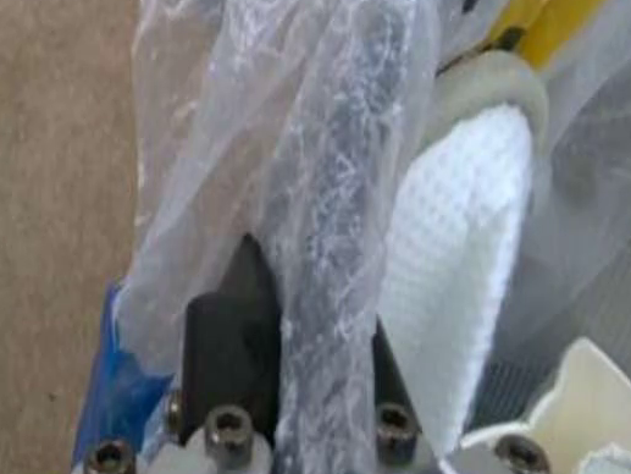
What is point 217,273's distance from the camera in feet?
0.426

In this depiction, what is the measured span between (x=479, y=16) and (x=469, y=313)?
0.054 meters

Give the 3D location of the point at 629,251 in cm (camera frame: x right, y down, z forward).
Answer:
(10.8, 0.4, 22.8)

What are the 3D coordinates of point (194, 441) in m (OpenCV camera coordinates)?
(-0.019, 0.024, 0.092)

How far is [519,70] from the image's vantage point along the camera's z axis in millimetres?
145

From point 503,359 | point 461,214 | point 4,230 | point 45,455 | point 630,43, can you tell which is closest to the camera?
point 461,214

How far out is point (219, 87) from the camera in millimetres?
118

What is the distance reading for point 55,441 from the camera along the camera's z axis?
1.289 ft

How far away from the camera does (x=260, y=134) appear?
0.373 feet

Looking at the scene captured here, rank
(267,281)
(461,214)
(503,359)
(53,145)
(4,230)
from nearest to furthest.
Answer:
(267,281) < (461,214) < (503,359) < (4,230) < (53,145)

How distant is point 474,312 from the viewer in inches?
5.91

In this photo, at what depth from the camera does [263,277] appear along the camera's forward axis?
0.112 m

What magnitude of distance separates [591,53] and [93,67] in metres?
0.471

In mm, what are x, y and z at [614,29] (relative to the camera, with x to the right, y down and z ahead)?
(72, -38, 163)

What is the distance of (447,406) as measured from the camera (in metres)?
0.155

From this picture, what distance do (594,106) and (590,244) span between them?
47mm

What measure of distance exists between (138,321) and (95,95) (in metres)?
0.424

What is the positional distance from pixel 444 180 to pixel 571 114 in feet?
0.214

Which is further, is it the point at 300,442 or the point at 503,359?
the point at 503,359

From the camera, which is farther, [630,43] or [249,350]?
[630,43]

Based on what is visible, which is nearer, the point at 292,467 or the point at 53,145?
the point at 292,467

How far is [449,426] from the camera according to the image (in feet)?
0.514

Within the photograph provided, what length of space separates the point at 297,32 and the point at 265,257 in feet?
0.103
